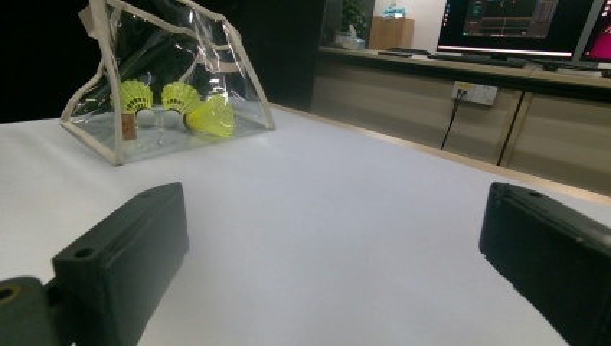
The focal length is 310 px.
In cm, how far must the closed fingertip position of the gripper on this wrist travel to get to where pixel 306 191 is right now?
22.4

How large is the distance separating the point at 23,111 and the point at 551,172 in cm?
163.7

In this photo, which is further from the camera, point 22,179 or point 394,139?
point 394,139

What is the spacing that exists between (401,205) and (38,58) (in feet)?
2.952

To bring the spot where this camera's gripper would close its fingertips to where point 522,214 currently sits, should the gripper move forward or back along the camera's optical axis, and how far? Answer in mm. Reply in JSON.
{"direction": "back", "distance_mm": 38}

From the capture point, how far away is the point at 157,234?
0.221 feet

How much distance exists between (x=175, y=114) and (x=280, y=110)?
245 millimetres

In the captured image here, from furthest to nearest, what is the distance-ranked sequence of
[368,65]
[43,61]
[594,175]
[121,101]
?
[368,65] → [594,175] → [43,61] → [121,101]

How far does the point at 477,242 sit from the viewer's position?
26.6cm

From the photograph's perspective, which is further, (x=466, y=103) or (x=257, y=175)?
(x=466, y=103)

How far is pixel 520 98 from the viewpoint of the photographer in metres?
1.135

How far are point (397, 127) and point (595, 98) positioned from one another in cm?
69.2

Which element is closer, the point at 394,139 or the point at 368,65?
the point at 394,139

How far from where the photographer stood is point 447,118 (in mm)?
1319

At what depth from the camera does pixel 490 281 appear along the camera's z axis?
0.225 metres

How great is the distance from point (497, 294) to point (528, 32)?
148.9 centimetres

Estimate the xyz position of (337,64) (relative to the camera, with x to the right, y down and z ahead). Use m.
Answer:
(0.166, -0.545, 1.576)

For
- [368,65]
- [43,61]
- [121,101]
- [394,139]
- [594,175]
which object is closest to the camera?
[121,101]

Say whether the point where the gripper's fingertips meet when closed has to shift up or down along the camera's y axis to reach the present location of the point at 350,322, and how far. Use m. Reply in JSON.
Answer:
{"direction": "down", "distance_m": 0.083}

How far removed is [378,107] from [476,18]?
56.8 cm

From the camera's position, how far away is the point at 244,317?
185 mm

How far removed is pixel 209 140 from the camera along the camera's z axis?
1.469 ft

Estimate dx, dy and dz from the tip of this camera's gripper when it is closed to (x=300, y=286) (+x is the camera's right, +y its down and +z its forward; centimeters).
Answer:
(-1.2, 7.0, 9.8)

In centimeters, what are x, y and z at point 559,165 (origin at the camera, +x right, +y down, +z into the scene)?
(91.8, -2.7, 111.9)

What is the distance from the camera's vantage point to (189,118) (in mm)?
449

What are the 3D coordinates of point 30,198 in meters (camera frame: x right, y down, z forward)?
(-0.254, 0.024, 0.288)

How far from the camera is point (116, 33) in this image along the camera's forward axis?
0.346 metres
